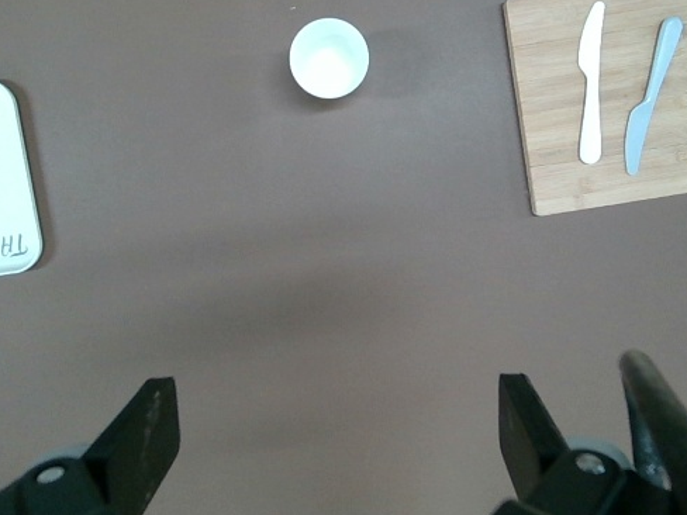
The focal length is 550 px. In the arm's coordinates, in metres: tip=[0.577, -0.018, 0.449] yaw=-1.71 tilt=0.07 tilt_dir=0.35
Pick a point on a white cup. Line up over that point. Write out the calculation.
White cup: at (328, 52)
Where the gripper would land: (373, 215)
Gap right in the picture ≈ -0.040 m
Gap up in the picture ≈ 0.170 m
Picture right, in the arm's axes = (cos(yaw), sin(yaw)) = (cos(-1.71), sin(-1.71)) = (-0.139, -0.990)
Picture up, in the arm's axes = (-sin(yaw), cos(yaw)) = (0.990, -0.139)
Move = gap right · picture right + gap up · picture up = -0.040 · (-0.139, -0.990) + 0.170 · (0.990, -0.139) = (0.174, 0.016) m
Goal = tip + move = (0.577, -0.018) + (0.174, 0.016) = (0.751, -0.002) m
Length of the move = √(0.174² + 0.016²) = 0.175 m
Lined up before the move (within 0.02 m)? 0.175 ≥ 0.02, so no
